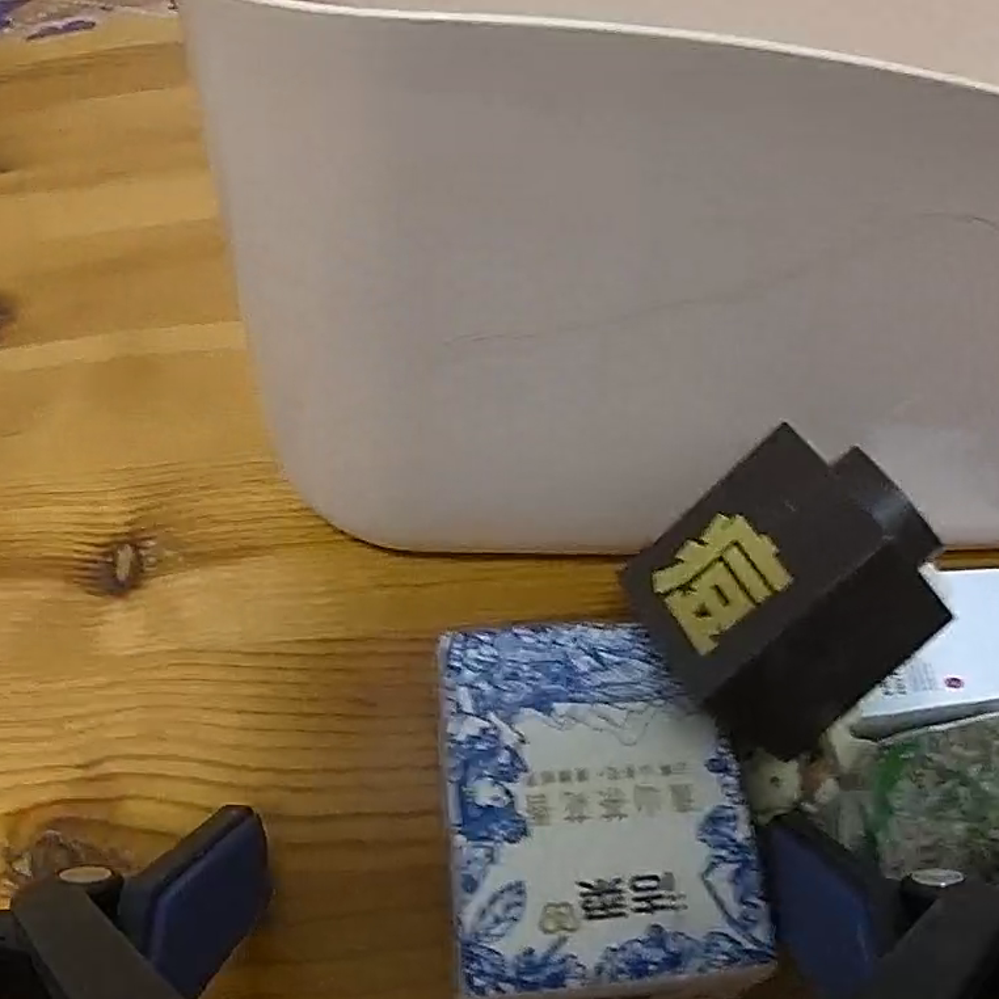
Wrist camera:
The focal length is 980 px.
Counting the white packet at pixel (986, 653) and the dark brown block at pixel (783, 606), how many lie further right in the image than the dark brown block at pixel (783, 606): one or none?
One
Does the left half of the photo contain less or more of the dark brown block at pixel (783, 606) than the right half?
Less
